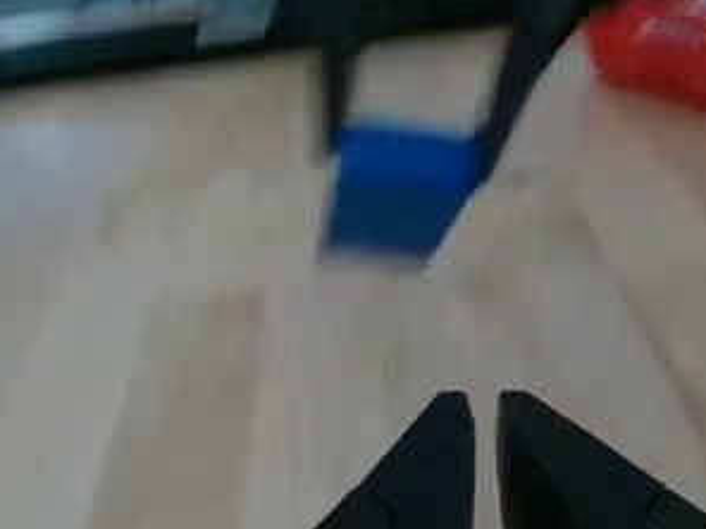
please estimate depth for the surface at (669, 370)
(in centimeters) 25.0
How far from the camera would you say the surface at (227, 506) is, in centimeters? 23.3
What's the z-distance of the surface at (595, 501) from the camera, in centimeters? 7.0
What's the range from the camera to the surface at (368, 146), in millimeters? 190
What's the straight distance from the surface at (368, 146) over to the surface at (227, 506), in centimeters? 11.8
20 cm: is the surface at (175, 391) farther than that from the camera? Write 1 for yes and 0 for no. 1
